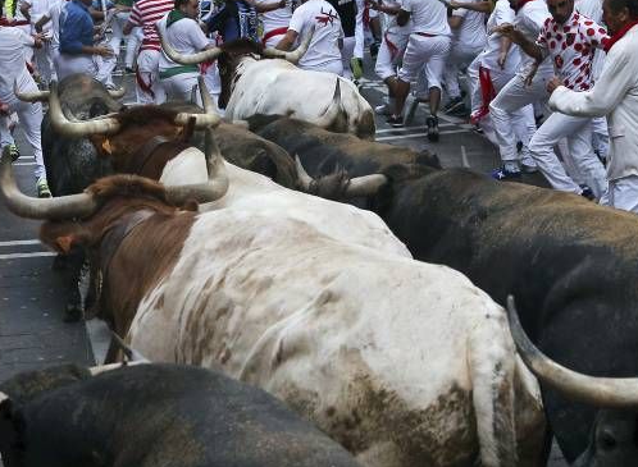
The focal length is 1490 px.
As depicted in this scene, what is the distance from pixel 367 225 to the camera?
6251 mm

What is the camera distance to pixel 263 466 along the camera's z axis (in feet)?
11.4

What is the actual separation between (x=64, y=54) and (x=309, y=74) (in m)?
4.21

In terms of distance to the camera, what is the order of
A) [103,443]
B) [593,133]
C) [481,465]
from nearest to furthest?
[103,443] → [481,465] → [593,133]

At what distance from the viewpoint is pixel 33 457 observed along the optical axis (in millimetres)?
4013

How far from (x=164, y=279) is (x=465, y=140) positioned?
10.7 metres

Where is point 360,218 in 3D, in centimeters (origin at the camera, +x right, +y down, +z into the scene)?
(18, -7, 630)

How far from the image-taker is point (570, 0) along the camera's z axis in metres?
11.7

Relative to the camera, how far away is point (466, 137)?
16.1m

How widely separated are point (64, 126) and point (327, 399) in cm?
403

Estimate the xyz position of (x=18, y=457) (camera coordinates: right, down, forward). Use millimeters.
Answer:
(-827, 617, 4082)

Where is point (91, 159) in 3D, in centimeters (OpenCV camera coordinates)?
(-156, -51, 1011)

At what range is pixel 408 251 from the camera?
20.8 ft

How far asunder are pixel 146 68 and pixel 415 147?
9.75ft

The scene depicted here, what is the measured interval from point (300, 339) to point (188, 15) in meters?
10.3

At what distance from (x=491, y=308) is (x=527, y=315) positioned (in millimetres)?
1363

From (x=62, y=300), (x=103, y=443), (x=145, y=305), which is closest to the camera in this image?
(x=103, y=443)

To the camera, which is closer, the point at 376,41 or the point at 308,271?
the point at 308,271

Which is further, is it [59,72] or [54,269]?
[59,72]

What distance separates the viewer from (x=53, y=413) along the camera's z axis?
3.96 metres

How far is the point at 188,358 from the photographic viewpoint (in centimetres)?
527

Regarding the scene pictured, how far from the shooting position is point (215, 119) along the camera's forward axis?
8345 millimetres

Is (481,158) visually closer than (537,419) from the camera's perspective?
No
